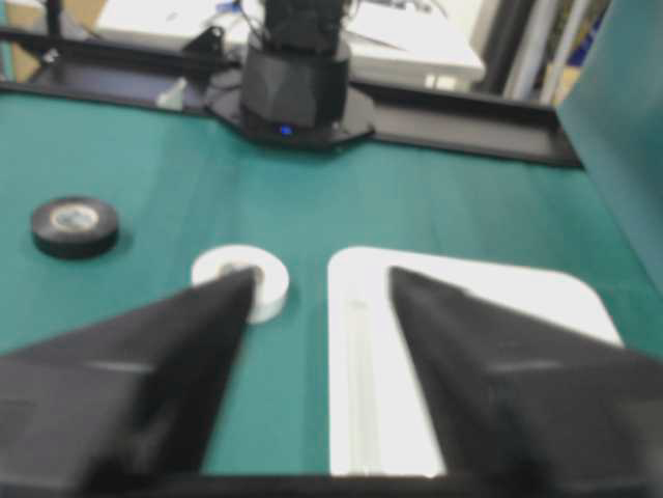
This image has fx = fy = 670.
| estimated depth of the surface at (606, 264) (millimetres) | 669 |
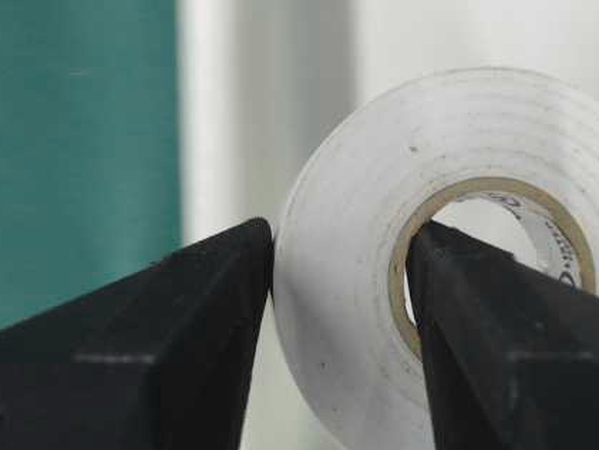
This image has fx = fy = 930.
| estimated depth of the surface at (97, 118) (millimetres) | 230 |
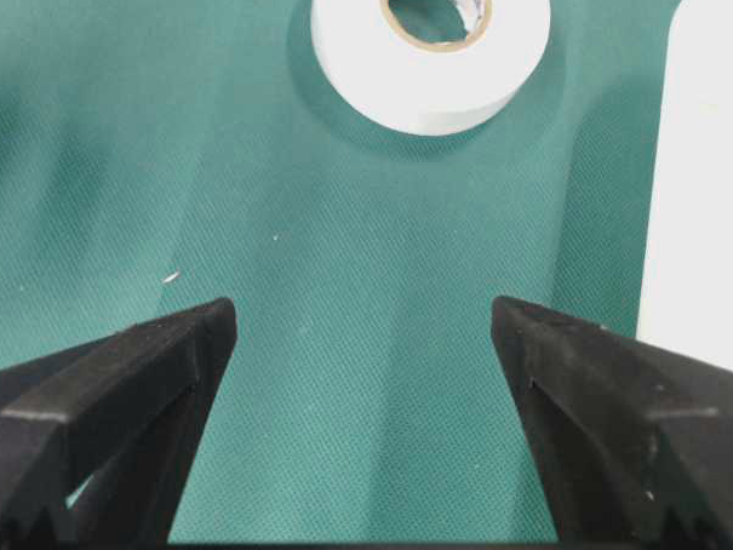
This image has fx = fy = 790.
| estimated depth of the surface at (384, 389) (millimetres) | 237 |
